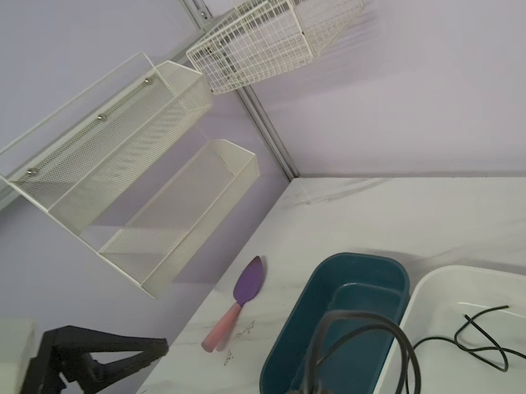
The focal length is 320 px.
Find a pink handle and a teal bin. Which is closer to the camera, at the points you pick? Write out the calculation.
Pink handle: pixel (221, 330), depth ≈ 60.0 cm
Teal bin: pixel (355, 281), depth ≈ 54.1 cm
Comparison: 54.1 < 60.0
Closer: teal bin
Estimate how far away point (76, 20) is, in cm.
54.7
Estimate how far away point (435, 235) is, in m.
0.538
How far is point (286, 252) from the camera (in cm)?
70.4
